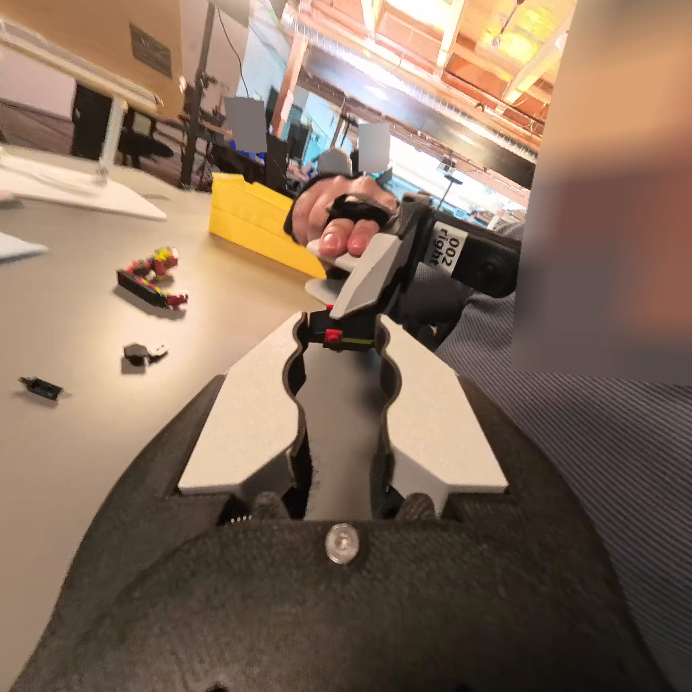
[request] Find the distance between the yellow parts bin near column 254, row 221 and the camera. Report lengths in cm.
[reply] 56.1 cm from the camera.
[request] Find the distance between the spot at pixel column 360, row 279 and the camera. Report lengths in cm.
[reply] 14.9 cm from the camera.
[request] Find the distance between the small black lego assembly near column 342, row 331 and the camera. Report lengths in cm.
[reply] 14.1 cm from the camera.
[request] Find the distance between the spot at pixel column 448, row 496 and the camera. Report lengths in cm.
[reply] 6.3 cm from the camera.
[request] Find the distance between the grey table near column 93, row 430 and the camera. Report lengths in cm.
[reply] 17.3 cm from the camera.
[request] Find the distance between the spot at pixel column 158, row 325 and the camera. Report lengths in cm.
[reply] 27.6 cm from the camera.
